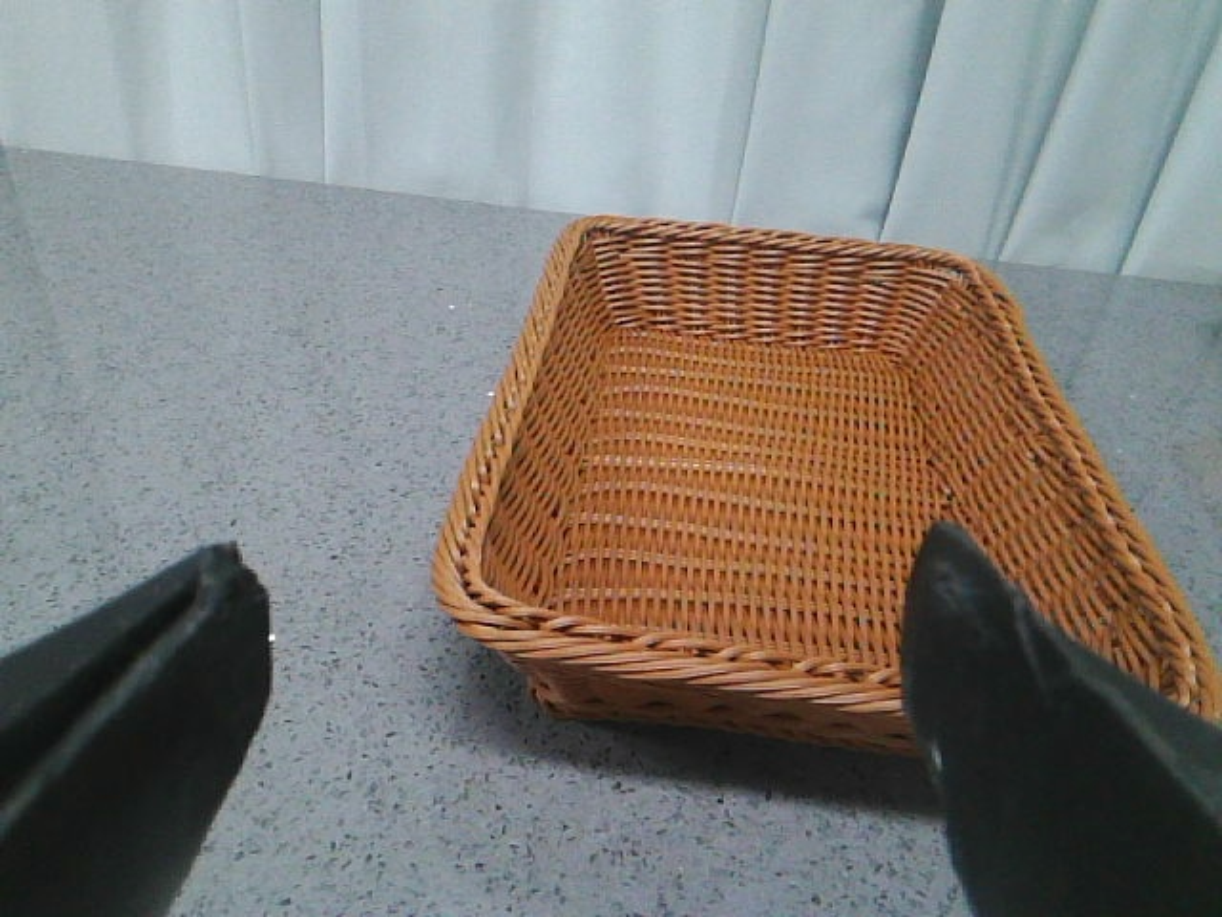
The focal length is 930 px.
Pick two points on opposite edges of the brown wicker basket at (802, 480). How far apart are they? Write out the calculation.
Actual span ≈ 24.2 cm
Opposite edges: (470, 452), (1138, 523)
Apparent span = √((1138 − 470)² + (523 − 452)²) = 672 px
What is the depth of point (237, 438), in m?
0.443
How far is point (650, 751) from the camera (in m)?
0.316
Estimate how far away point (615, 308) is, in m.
0.544
